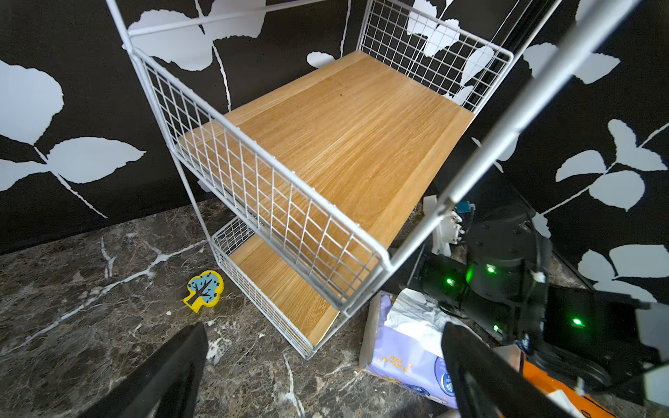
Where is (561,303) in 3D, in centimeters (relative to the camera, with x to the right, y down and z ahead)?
(21.9, 8.9, 22.0)

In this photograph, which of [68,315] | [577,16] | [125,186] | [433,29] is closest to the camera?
[68,315]

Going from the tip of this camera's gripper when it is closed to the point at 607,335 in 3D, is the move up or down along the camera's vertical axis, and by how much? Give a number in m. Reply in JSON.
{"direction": "down", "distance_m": 0.052}

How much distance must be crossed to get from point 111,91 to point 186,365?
35.2 cm

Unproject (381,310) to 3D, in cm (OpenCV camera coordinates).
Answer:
(7.7, 14.8, 34.3)

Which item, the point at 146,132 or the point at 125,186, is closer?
the point at 146,132

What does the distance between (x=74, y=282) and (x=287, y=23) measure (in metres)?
0.46

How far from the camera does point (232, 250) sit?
399 mm

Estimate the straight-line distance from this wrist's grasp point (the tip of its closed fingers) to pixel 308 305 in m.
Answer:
0.29

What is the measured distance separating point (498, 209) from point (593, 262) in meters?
0.32

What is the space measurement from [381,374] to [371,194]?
25.1 centimetres

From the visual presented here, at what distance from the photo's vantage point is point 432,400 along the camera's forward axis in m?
0.34

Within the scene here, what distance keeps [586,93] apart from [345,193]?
660 mm

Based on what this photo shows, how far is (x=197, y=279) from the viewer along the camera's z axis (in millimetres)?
356

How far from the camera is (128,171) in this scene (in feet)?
1.22

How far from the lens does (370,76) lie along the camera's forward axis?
12.31 inches

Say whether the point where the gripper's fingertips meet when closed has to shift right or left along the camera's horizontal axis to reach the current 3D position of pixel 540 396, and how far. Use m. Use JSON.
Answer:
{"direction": "right", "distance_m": 0.053}

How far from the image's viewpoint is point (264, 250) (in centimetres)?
40.4

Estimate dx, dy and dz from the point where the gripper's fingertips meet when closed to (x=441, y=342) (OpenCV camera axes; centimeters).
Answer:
(4.7, 0.5, 0.4)

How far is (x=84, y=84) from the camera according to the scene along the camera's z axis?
272 millimetres

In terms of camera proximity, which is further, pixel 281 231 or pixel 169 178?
pixel 169 178

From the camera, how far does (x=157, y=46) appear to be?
27.9cm

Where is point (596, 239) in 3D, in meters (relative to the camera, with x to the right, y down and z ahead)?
(0.629, 0.081, 0.548)

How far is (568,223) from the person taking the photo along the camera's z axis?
58.7 centimetres

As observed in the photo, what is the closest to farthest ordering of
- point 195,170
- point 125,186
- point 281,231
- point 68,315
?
point 281,231 < point 195,170 < point 68,315 < point 125,186

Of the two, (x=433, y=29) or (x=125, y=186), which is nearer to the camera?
(x=125, y=186)

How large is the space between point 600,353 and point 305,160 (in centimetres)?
28.4
